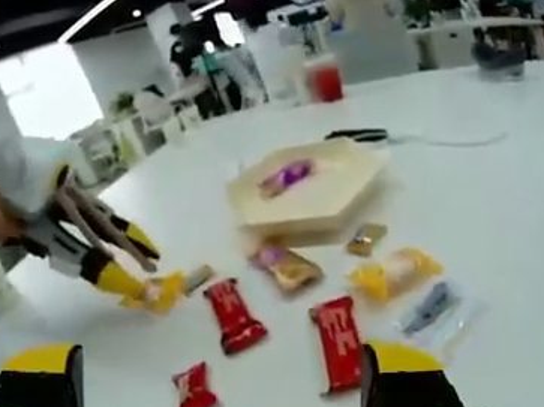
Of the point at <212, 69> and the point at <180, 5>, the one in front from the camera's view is the point at <212, 69>.
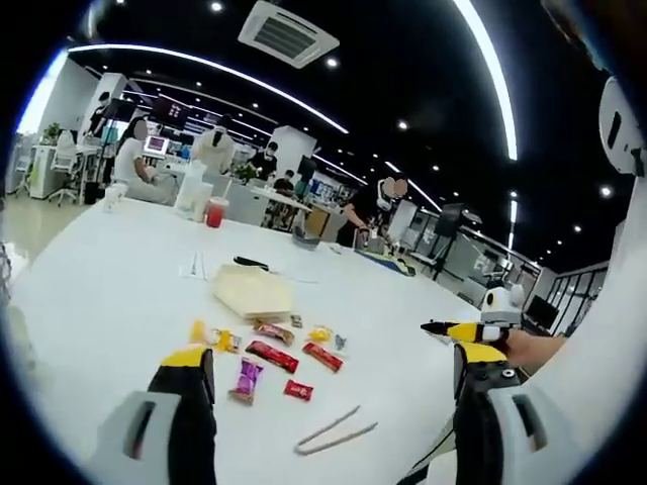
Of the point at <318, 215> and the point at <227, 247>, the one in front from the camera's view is the point at <227, 247>.
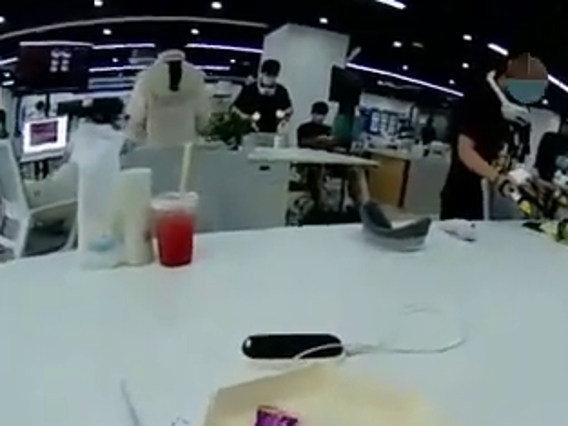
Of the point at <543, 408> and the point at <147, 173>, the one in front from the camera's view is the point at <543, 408>.
